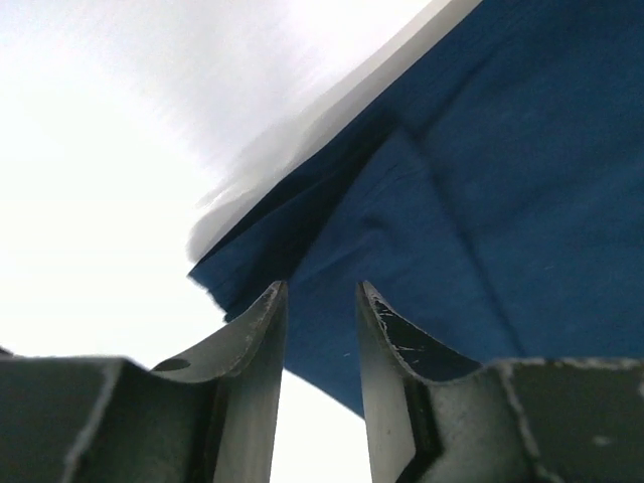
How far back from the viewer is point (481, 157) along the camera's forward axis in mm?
184

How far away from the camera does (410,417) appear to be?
0.059 metres

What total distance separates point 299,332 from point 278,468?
0.414ft

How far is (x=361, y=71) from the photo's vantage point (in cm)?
16.0

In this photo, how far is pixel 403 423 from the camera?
64mm

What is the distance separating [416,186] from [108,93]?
0.136 m

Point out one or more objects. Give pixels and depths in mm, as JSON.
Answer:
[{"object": "dark navy t-shirt", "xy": [483, 181], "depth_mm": 190}]

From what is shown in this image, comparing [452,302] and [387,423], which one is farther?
[452,302]

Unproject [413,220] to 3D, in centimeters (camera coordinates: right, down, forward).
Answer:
(4.3, -1.2, 19.5)

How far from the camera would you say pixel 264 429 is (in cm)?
9.6

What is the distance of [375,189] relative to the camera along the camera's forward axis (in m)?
0.185

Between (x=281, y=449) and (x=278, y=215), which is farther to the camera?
(x=281, y=449)

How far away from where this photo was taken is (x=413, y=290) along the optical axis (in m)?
0.212

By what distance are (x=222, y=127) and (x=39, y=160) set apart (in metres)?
0.076

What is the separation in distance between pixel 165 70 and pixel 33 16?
45 mm

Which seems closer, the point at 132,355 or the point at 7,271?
the point at 7,271

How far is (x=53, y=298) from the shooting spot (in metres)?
0.190

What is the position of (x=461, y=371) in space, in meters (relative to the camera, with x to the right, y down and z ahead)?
(0.025, 0.023, 0.071)
